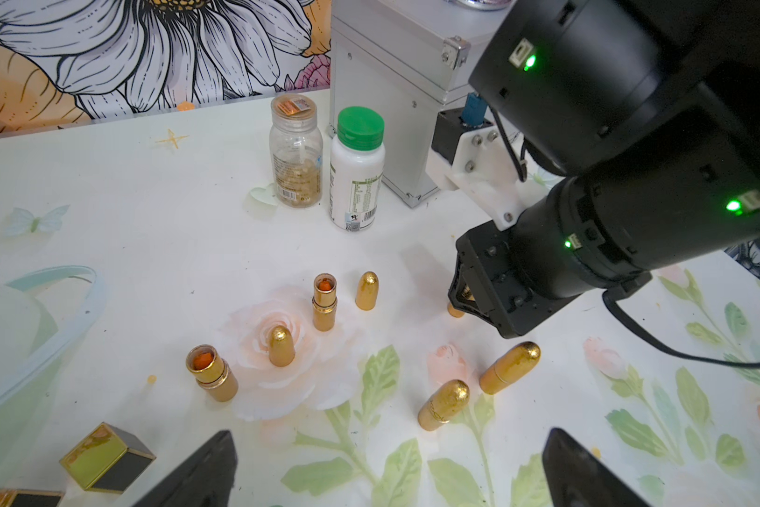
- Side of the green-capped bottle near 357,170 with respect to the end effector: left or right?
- It's left for the green-capped bottle near 357,170.
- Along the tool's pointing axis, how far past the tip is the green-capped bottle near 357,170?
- Approx. 22.6 centimeters.
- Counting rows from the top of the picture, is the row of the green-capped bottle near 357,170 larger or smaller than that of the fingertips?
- The row number is smaller for the green-capped bottle near 357,170.
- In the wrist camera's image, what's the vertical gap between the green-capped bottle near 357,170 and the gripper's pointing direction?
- I'd say 3.6 centimeters up.
